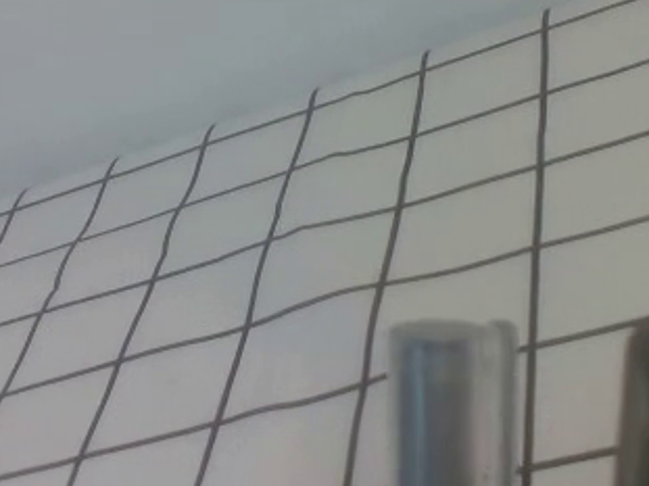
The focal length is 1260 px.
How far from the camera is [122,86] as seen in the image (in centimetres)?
52.0

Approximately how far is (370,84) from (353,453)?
0.656 feet

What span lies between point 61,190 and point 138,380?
0.17 meters

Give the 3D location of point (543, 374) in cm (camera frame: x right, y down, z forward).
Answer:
(5.6, 3.4, 32.4)

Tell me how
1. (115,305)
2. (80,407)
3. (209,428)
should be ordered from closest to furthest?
(209,428)
(80,407)
(115,305)

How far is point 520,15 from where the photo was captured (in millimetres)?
469

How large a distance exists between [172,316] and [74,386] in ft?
0.13

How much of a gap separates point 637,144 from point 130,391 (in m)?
0.17

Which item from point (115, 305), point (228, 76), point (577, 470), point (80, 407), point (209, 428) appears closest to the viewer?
point (577, 470)

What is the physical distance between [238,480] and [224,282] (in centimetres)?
9.9

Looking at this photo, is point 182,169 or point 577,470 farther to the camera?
point 182,169

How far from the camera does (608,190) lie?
1.212ft

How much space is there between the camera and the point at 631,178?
1.210 ft

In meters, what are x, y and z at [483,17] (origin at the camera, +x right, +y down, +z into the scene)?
(0.060, -0.085, 0.472)

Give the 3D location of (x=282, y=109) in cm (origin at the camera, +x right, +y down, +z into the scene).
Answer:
(-1.7, -5.4, 50.6)

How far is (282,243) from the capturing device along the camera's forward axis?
16.80 inches

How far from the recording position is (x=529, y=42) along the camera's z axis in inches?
17.93

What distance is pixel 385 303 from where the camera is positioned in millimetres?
376

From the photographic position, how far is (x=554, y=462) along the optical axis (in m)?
0.30

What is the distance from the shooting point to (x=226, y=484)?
34.3cm

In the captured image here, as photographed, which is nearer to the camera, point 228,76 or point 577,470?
point 577,470

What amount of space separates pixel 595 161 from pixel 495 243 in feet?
0.14

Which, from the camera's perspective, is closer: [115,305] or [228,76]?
[115,305]
